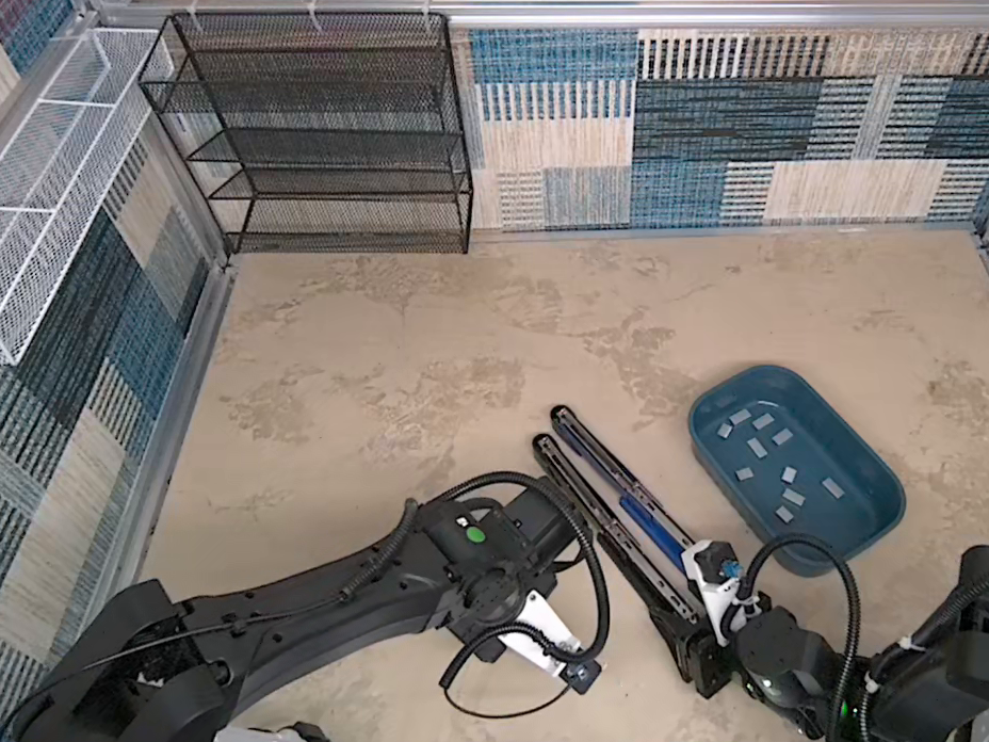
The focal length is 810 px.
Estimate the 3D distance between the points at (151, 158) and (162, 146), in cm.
2.8
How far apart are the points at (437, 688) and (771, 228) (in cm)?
85.1
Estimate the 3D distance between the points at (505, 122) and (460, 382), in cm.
36.3
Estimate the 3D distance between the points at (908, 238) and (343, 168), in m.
0.858
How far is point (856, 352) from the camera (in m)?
1.108
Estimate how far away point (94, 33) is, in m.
0.920
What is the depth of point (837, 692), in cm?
65.8
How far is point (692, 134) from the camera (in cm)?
114.2
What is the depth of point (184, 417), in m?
1.057
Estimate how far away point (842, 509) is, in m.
0.945
